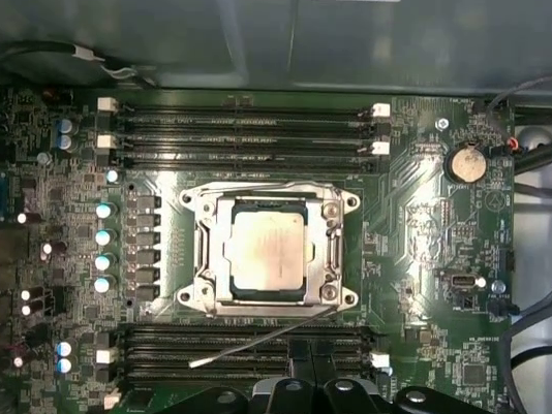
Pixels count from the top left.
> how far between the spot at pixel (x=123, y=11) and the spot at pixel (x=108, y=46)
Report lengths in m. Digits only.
0.040
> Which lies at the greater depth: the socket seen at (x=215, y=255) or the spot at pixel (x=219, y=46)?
socket seen at (x=215, y=255)
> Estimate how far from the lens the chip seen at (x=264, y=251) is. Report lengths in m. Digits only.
0.227
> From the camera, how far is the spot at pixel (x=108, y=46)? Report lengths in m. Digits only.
0.185
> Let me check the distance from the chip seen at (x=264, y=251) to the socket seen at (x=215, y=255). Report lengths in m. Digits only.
0.027
